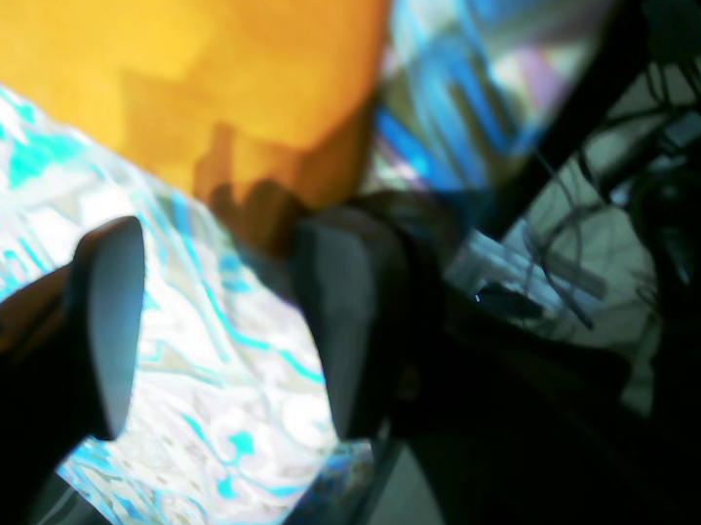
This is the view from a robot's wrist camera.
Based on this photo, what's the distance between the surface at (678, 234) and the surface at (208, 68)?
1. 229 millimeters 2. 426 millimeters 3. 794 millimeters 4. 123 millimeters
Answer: 3
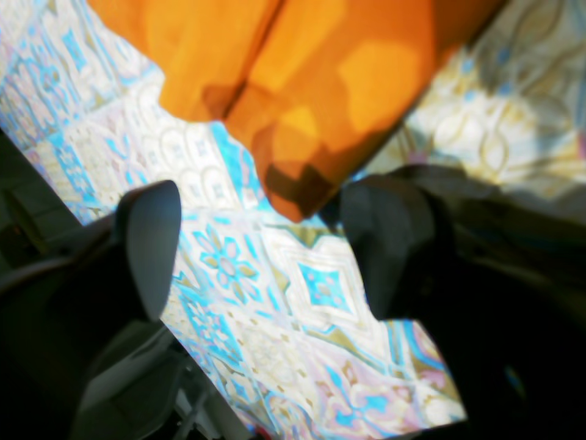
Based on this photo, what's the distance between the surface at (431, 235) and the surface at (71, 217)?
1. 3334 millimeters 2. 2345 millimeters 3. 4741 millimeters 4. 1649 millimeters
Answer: 2
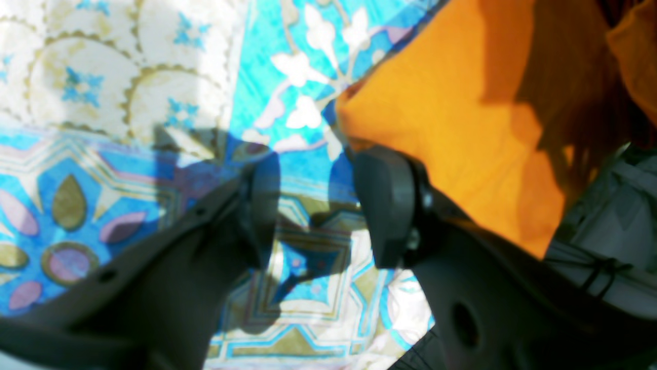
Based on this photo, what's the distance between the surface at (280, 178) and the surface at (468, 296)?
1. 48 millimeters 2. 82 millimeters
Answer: 2
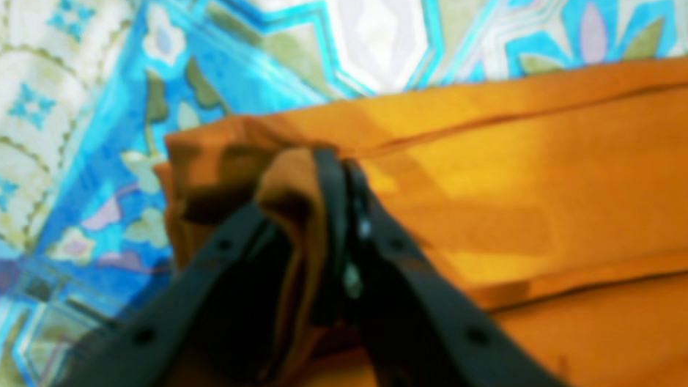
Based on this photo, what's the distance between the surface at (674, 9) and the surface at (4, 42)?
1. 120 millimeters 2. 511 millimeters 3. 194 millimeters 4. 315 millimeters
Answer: 3
